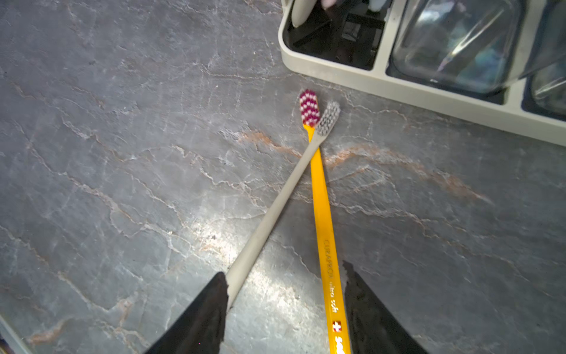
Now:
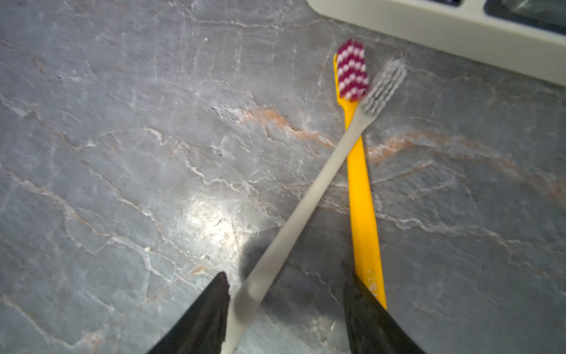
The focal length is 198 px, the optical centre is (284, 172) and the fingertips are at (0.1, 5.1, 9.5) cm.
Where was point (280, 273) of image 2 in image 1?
[264, 248]
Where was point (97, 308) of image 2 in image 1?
[130, 279]
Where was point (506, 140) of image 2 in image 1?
[415, 151]
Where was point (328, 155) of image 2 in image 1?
[297, 163]
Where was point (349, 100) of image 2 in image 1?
[309, 126]
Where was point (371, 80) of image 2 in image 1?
[321, 114]
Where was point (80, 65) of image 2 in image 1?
[129, 103]
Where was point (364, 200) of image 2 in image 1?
[322, 194]
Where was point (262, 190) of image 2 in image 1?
[253, 188]
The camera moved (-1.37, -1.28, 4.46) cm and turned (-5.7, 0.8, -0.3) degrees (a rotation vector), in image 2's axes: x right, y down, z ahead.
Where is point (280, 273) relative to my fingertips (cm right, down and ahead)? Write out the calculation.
Match in image 1: (264, 248)
Lens distortion: small
Corrected for the turn = (264, 248) rotated by (5.7, -0.8, 0.3) degrees = (262, 226)
Disparity in y = 226 − 273 = -47 px
Pixels from centre = 226 − 172 = 54 px
Depth = (focal length × move down − pixels from centre × move ahead) / disparity = (198 × (-1.28) − 54 × 4.46) / (-47) = (-253.44 − 240.84) / (-47) = -494.28 / (-47) = 10.5 cm
Right of the camera ≈ -0.2 cm
Down from the camera ≈ 5.0 cm
From the fingertips = (right, down, depth) − fingertips = (-0.2, 5.0, 10.5) − (0.1, 5.1, 9.5) = (-0.3, -0.1, 1.0) cm
Between the fingers? maybe
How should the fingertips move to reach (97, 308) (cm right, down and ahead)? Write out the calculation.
Match in image 1: (130, 279)
Lens distortion: small
Corrected for the turn = (130, 279) rotated by (5.7, -0.8, 0.3) degrees = (132, 255)
Disparity in y = 255 − 308 = -53 px
Pixels from centre = 255 − 172 = 83 px
Depth = (focal length × move down − pixels from centre × move ahead) / disparity = (198 × (-1.28) − 83 × 4.46) / (-53) = (-253.44 − 370.18) / (-53) = -623.62 / (-53) = 11.8 cm
Right of the camera ≈ -11.1 cm
Down from the camera ≈ 7.6 cm
From the fingertips = (right, down, depth) − fingertips = (-11.1, 7.6, 11.8) − (0.1, 5.1, 9.5) = (-11.2, 2.5, 2.3) cm
Between the fingers? no
